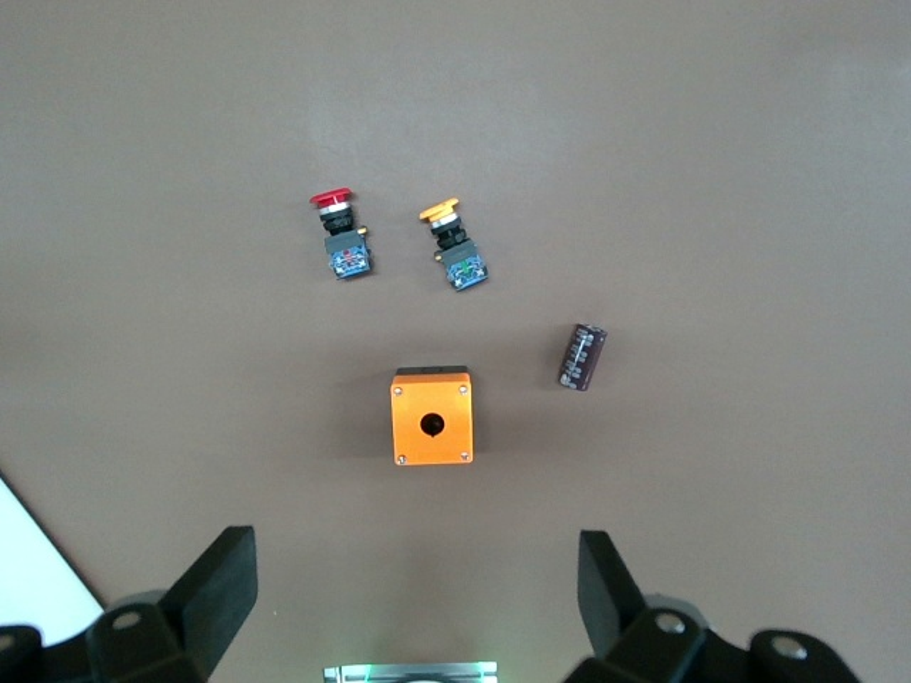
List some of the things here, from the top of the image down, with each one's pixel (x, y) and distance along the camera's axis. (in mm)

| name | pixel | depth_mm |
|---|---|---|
| black cylindrical capacitor | [581, 357] | 529 |
| orange control box | [432, 414] | 509 |

